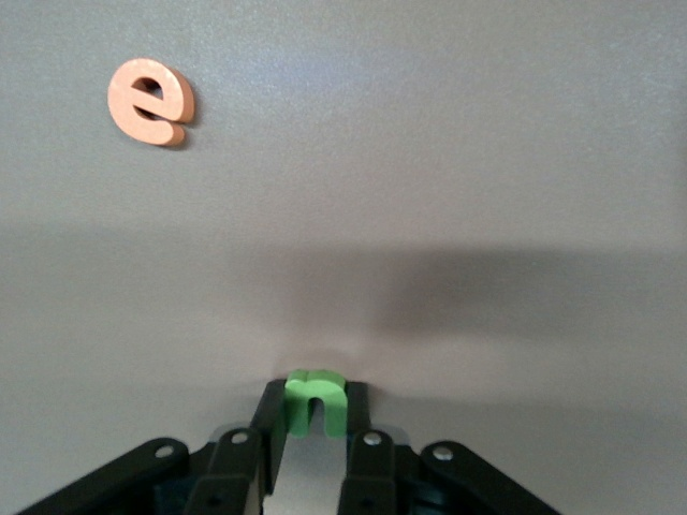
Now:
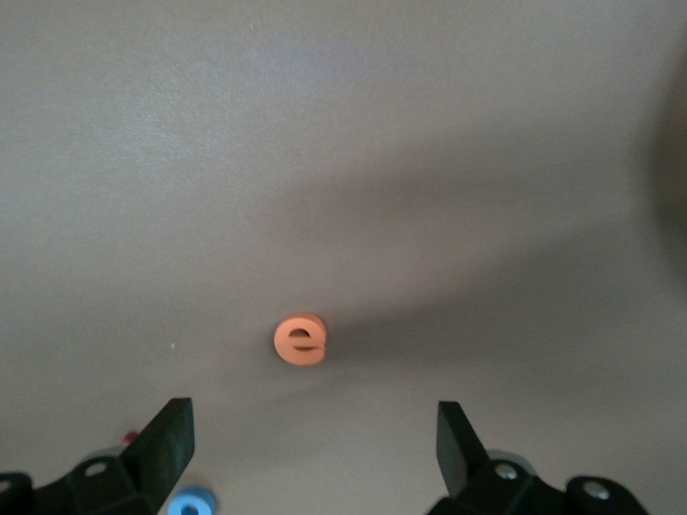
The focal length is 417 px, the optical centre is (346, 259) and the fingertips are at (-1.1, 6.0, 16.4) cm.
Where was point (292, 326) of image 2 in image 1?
[140, 69]
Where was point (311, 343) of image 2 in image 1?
[160, 107]
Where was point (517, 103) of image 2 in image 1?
out of view
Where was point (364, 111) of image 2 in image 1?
out of view
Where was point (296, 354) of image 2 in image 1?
[134, 119]
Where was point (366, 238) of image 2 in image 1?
out of view
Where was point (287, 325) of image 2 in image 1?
[133, 65]
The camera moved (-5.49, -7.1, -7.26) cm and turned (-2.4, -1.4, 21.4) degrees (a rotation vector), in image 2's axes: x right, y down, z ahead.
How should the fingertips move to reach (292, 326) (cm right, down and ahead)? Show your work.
In image 1: (140, 69)
Lens distortion: small
Without the rotation = (140, 69) rotated by (2.4, 1.4, -21.4) degrees = (91, 138)
Disparity in x = 91 - 292 = -201 px
Pixels from centre = 91 - 346 = -255 px
Depth = (focal length · move right - pixels from centre · move ahead) / disparity = (417 · (-5.49) - (-255) · (-7.26)) / (-201) = (-2289.33 - 1851.3) / (-201) = -4140.63 / (-201) = 20.6 cm
Right of the camera = (x - centre x) · depth / focal length = (292 - 346) · 20.6 / 417 = -2.7 cm
Down from the camera = (y - centre y) · depth / focal length = (326 - 259) · 20.6 / 417 = 3.3 cm
Offset = (right, down, depth) - fingertips = (-2.7, 3.3, 20.6) - (-1.1, 6.0, 16.4) = (-1.6, -2.7, 4.2) cm
Between the fingers? no
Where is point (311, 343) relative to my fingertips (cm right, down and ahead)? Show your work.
In image 1: (160, 107)
Lens distortion: small
Without the rotation = (160, 107) rotated by (2.4, 1.4, -21.4) degrees = (124, 166)
Disparity in x = 124 - 311 = -187 px
Pixels from centre = 124 - 346 = -222 px
Depth = (focal length · move right - pixels from centre · move ahead) / disparity = (417 · (-5.49) - (-222) · (-7.26)) / (-187) = (-2289.33 - 1611.72) / (-187) = -3901.05 / (-187) = 20.9 cm
Right of the camera = (x - centre x) · depth / focal length = (311 - 346) · 20.9 / 417 = -1.8 cm
Down from the camera = (y - centre y) · depth / focal length = (343 - 259) · 20.9 / 417 = 4.2 cm
Offset = (right, down, depth) - fingertips = (-1.8, 4.2, 20.9) - (-1.1, 6.0, 16.4) = (-0.7, -1.8, 4.5) cm
Between the fingers? no
